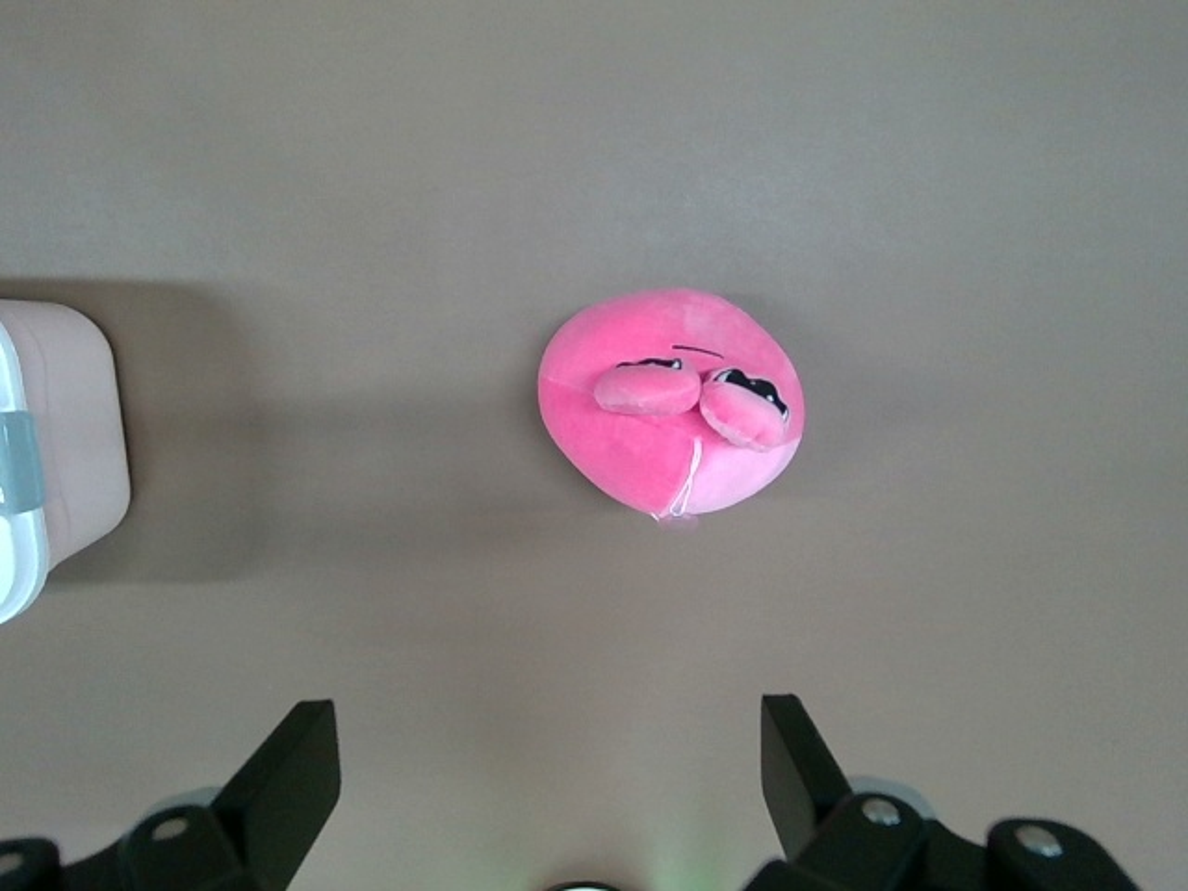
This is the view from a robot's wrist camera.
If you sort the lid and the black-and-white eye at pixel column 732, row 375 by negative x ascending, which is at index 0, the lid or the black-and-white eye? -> The black-and-white eye.
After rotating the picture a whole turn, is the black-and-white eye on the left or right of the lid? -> Right.
